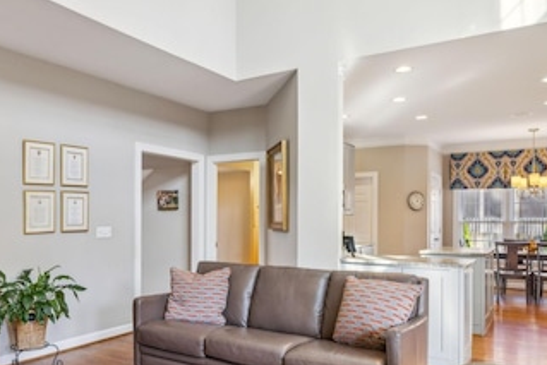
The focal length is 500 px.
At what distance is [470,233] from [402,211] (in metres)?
1.78

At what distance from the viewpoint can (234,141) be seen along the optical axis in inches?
250

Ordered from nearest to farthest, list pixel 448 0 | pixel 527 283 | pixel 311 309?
pixel 311 309 → pixel 448 0 → pixel 527 283

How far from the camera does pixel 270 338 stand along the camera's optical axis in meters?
3.16

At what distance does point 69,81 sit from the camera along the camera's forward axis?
458cm

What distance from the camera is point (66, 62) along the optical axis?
438 centimetres

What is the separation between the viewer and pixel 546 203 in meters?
9.61

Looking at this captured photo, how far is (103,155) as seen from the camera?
490 cm

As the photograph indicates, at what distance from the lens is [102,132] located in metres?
4.90

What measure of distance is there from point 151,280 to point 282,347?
13.2 feet

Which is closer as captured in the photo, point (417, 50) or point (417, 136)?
point (417, 50)

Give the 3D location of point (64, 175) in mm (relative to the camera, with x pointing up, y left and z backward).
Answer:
(61, 1954, -4452)

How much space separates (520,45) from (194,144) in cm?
351

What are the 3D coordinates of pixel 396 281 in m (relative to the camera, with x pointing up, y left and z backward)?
(-0.64, -0.76, -3.27)

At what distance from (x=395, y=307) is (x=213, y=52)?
2.80 m

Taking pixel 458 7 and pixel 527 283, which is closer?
pixel 458 7

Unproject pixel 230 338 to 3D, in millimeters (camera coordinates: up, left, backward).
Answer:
(-1014, 284, -3147)

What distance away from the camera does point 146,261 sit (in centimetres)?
670

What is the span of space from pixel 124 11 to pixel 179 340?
2.43m

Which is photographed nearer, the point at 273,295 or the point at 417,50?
the point at 273,295

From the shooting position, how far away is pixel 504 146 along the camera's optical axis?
31.6ft

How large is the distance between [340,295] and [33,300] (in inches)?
93.0

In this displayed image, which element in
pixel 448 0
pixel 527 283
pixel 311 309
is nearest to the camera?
pixel 311 309
